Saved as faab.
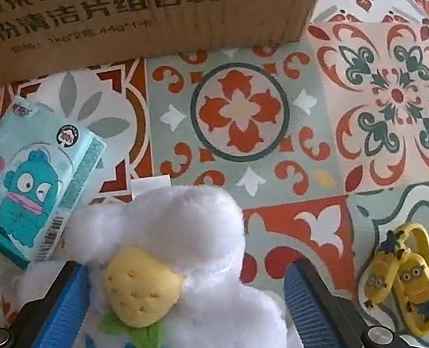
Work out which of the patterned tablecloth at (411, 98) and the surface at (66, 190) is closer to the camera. The surface at (66, 190)
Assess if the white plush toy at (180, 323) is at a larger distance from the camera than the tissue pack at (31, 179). No
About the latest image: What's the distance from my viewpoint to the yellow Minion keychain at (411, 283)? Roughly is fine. 14 cm
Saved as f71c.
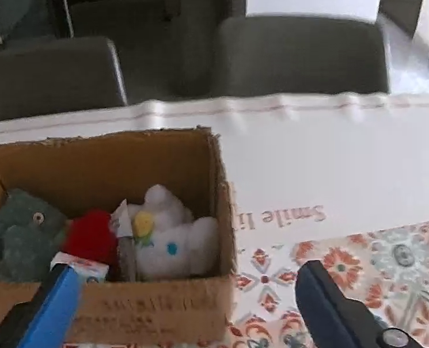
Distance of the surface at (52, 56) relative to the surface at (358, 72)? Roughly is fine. 58 cm
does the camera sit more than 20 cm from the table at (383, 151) Yes
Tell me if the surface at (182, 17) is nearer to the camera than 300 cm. Yes
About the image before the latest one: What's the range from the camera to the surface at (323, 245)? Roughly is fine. 16 cm
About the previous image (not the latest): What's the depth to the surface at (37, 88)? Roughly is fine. 18 cm
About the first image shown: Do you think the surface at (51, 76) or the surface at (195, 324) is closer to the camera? The surface at (195, 324)
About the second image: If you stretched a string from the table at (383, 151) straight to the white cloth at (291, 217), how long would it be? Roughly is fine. 21 cm
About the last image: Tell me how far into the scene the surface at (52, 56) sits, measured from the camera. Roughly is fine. 55 cm
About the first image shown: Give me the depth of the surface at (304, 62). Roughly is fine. 18 cm
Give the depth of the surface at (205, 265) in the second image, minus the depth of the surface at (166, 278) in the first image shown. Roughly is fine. 21 cm
